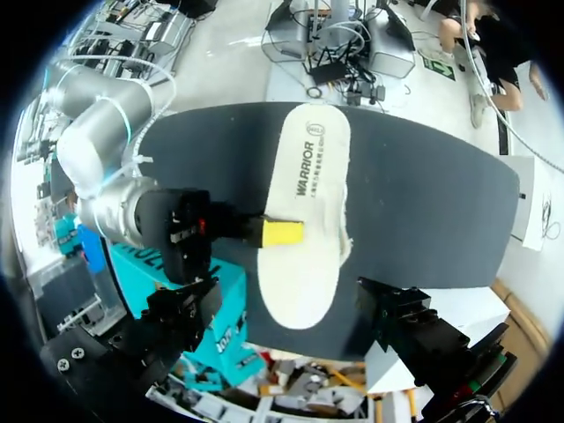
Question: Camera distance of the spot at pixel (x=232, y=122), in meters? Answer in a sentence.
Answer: From the lens, the spot at pixel (x=232, y=122) is about 0.35 meters away.

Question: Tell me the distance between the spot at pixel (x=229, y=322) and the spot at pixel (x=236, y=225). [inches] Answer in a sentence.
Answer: Measured in 3D, the distance from the spot at pixel (x=229, y=322) to the spot at pixel (x=236, y=225) is 12 inches.

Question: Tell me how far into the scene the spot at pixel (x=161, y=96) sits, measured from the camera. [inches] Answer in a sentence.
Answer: Along the camera's viewing axis, the spot at pixel (x=161, y=96) is 44 inches out.

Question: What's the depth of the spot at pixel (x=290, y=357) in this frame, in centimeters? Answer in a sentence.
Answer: The spot at pixel (x=290, y=357) sits 123 centimeters from the camera.

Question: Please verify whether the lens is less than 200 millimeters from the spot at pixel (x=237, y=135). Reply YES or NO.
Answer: NO

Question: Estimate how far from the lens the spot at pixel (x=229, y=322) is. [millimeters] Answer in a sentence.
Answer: Relative to the camera, the spot at pixel (x=229, y=322) sits at a depth of 359 millimeters.

